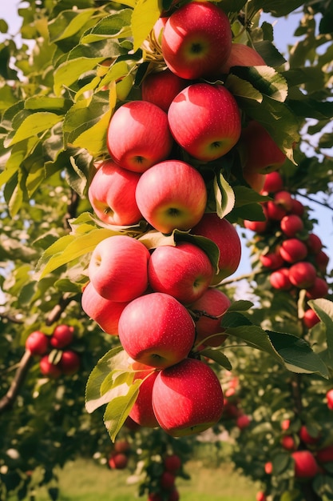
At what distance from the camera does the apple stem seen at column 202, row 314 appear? Estimated at 72.5 centimetres.
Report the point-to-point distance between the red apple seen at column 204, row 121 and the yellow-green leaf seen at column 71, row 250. Around 19.7 centimetres.
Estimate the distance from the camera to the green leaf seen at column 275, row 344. I'd say 71.6 centimetres.
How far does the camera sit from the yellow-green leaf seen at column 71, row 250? 73.5 centimetres from the camera.
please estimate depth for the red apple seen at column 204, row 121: Depth: 71.1 centimetres.
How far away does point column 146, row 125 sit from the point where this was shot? Roughly 73.2 centimetres.
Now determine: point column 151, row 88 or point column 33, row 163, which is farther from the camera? Point column 33, row 163 is further.
